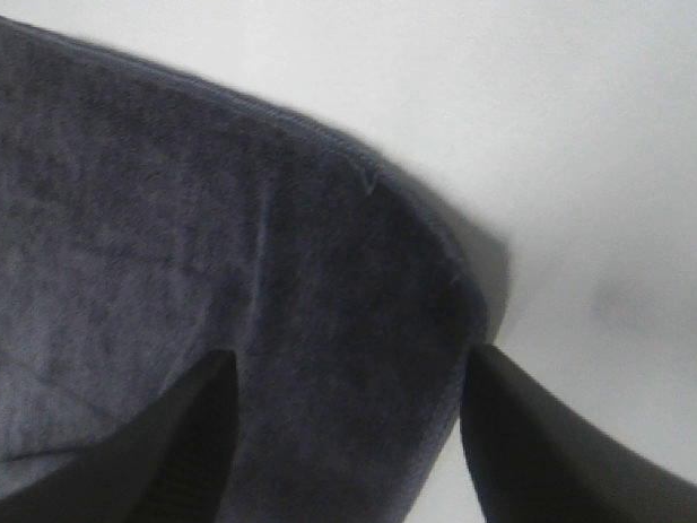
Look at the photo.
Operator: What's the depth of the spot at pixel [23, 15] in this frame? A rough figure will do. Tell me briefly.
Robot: It's about 0.24 metres away.
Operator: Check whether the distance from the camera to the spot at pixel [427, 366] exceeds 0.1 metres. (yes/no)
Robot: yes
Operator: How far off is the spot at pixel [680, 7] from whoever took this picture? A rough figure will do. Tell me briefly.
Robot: It's about 0.13 metres away.
